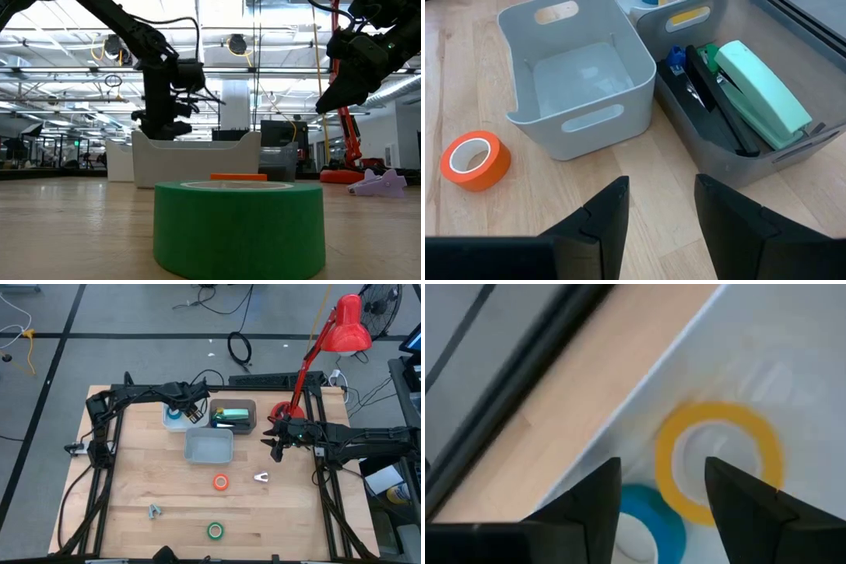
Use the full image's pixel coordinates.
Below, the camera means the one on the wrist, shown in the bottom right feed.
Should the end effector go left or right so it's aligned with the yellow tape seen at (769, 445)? Right.
